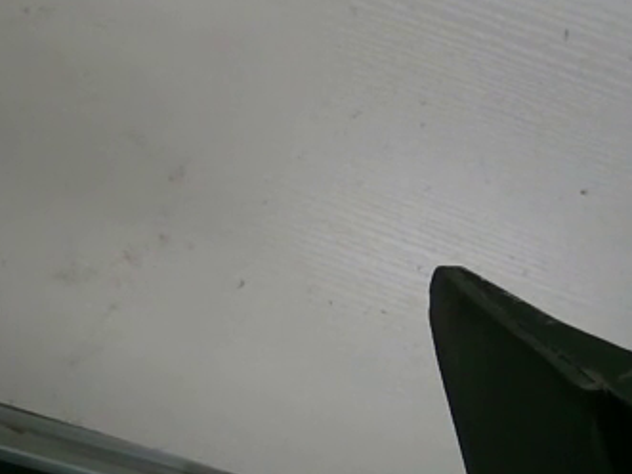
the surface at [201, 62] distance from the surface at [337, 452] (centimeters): 22.4
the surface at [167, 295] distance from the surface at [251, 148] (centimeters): 8.8
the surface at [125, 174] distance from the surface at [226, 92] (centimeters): 6.2
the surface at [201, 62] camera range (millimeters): 318
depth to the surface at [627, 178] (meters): 0.351
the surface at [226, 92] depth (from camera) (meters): 0.324
